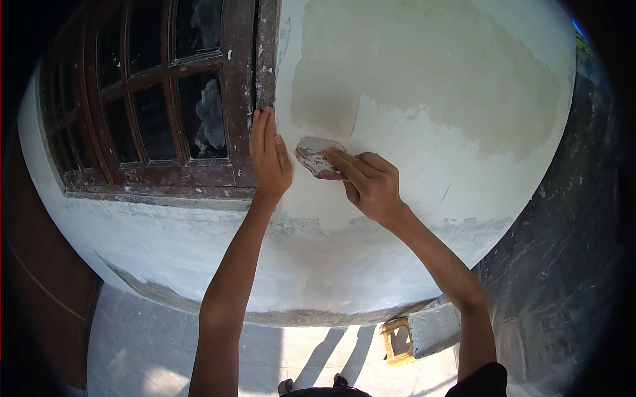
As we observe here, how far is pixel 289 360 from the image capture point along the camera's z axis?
104.3 centimetres

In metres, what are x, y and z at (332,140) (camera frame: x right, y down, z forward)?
(0.024, -0.105, 0.329)

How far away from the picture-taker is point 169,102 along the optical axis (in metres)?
0.28

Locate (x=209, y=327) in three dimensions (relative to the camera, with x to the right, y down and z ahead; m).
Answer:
(-0.138, 0.158, 0.197)

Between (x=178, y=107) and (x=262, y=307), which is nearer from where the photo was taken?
(x=178, y=107)

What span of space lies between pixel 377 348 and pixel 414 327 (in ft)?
1.53

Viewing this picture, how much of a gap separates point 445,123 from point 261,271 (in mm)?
662

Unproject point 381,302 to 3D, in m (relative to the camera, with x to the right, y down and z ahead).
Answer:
(0.322, 0.504, 0.910)

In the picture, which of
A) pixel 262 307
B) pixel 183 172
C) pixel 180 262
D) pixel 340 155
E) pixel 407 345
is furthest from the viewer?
pixel 407 345

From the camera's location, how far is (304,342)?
3.793 feet

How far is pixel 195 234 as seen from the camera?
492mm

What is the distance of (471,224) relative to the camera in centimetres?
51.1

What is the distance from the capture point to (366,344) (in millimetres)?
1146

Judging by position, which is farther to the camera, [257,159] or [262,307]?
[262,307]

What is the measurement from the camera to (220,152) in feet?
1.27

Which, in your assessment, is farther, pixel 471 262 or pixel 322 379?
pixel 322 379

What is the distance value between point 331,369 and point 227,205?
1.27 metres

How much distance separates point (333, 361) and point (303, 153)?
1.38 metres

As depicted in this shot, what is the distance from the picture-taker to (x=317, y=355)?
43.01 inches

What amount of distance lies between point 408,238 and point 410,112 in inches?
8.27

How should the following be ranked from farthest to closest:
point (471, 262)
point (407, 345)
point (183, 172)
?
point (407, 345), point (471, 262), point (183, 172)

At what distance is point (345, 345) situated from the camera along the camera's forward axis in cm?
115.3

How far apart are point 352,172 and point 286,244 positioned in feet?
1.09
